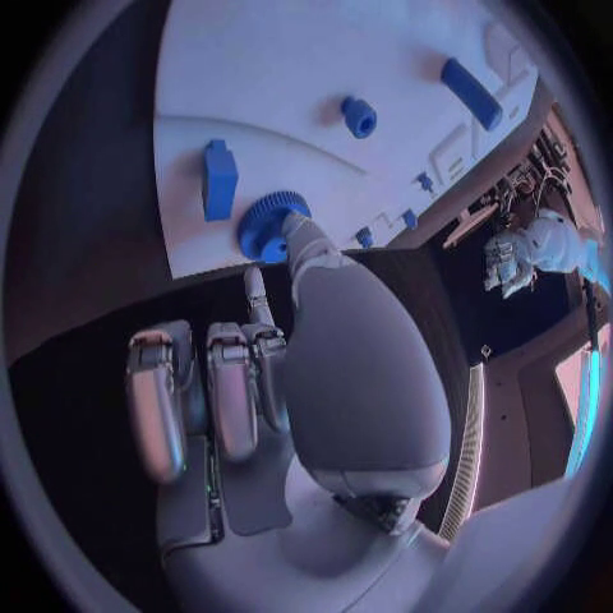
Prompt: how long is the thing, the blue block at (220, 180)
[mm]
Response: My estimate is 33 mm.

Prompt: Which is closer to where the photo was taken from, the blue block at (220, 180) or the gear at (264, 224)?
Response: The blue block is closer.

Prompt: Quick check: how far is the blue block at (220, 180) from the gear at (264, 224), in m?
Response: Estimated: 0.059 m.

